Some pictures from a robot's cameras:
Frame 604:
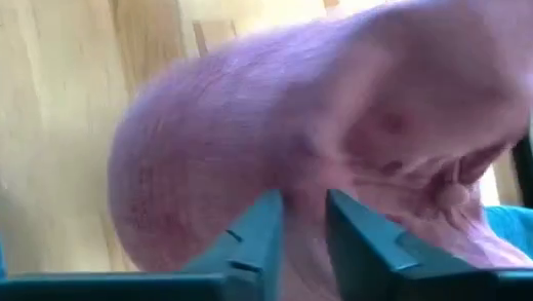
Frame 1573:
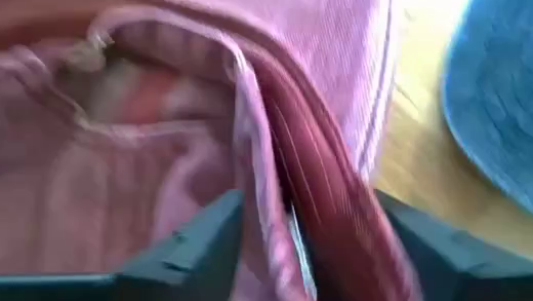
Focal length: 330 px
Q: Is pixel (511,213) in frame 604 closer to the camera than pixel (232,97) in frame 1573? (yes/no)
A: no
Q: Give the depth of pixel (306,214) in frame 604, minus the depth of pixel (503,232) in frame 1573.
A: -1.1 inches
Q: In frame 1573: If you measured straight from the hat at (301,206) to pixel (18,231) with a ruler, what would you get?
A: 4.6 inches
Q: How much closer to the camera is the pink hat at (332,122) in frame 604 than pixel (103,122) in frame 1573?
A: 1.5 inches
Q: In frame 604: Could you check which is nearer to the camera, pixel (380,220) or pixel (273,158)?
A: pixel (380,220)
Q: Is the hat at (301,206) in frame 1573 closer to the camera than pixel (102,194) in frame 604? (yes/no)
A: yes
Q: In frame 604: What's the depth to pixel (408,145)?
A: 4.3 inches
